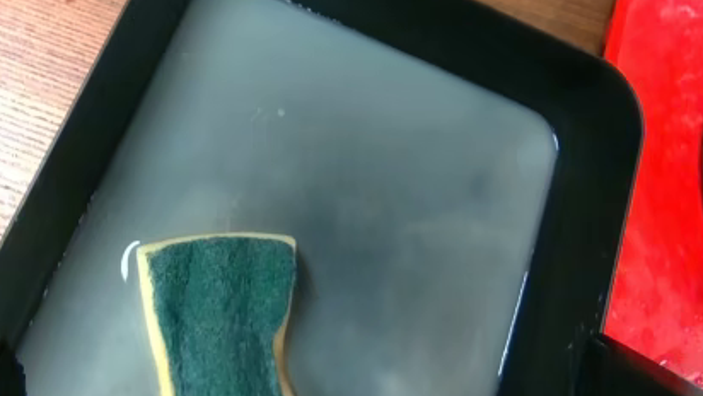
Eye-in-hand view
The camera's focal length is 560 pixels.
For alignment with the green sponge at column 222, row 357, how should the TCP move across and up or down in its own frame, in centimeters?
Left 2.3 centimeters / down 5.7 centimeters
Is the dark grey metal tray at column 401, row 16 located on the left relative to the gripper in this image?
No
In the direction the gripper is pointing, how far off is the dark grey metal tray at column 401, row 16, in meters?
0.154 meters
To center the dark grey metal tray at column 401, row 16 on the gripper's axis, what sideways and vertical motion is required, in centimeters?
Right 4.1 centimeters / up 3.0 centimeters
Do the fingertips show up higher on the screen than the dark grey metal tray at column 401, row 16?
No
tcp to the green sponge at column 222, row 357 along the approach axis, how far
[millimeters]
60 millimeters
